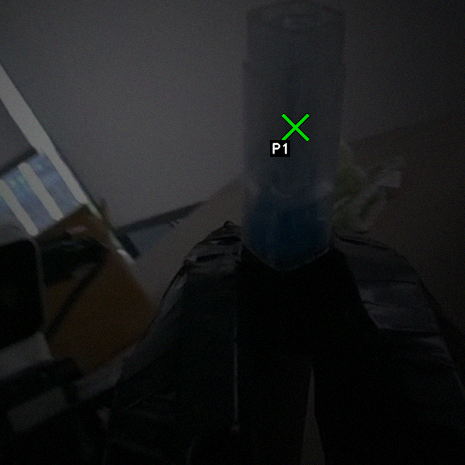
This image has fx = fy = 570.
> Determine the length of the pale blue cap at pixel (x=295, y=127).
3.4 centimetres.
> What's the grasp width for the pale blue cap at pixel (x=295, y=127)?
1.2 centimetres.
